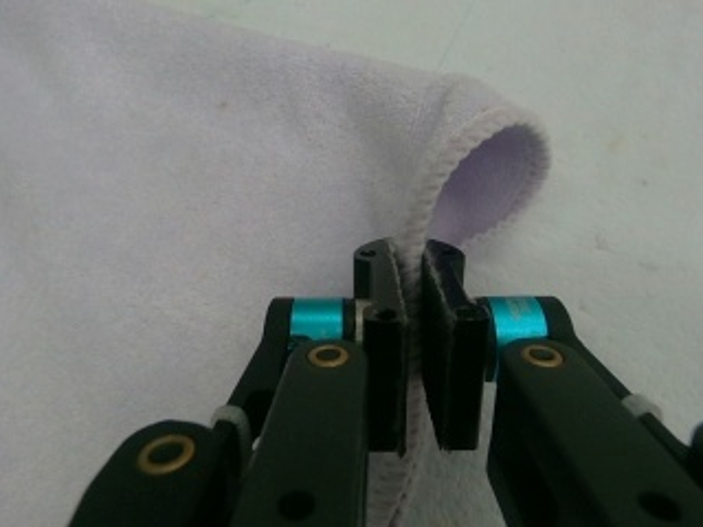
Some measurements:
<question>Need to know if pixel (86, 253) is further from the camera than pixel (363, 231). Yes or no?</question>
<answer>Yes</answer>
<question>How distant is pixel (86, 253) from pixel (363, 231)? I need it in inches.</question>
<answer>3.2 inches</answer>
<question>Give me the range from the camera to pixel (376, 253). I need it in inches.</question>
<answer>3.8 inches</answer>
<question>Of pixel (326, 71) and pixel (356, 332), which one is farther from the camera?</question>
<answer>Pixel (326, 71)</answer>
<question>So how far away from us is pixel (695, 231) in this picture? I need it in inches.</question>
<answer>4.4 inches</answer>
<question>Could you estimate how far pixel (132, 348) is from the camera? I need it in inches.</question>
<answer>4.7 inches</answer>
